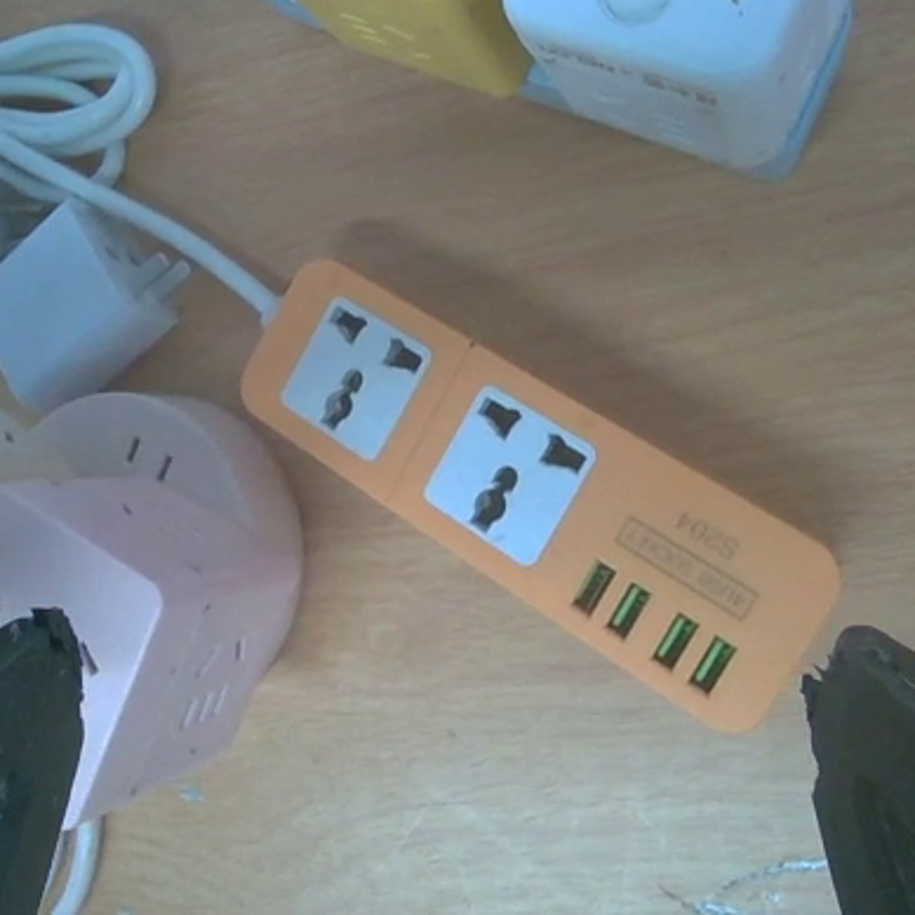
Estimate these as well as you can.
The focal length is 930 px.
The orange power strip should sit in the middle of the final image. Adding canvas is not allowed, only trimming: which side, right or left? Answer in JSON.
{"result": "left"}
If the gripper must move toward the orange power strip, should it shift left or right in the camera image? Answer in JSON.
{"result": "right"}
